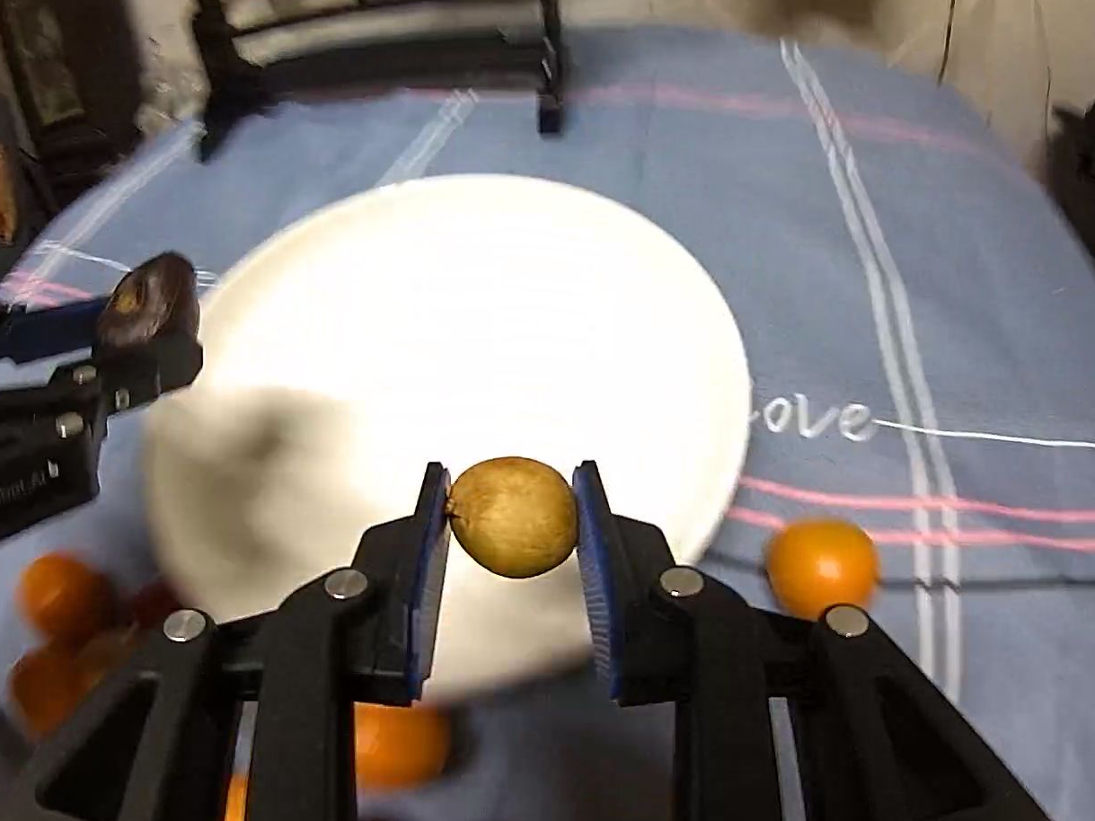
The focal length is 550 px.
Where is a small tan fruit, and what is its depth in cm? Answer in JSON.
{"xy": [510, 508], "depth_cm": 10.1}
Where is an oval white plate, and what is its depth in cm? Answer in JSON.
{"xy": [465, 318], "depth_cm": 26.3}
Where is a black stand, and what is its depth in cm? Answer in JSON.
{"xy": [470, 55], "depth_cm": 43.0}
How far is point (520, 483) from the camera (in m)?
0.104
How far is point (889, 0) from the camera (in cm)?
70.8
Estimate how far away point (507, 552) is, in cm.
10.0
